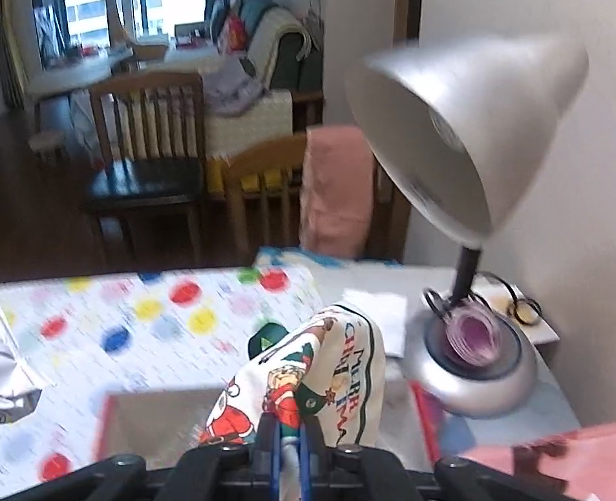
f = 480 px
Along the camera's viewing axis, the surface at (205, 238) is 187.3 cm out.
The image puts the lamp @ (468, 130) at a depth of 22.0 cm.
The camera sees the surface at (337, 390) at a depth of 16.9 cm.
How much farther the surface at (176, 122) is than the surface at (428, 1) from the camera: 88.8 cm.
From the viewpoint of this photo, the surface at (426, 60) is 23.8 cm away.
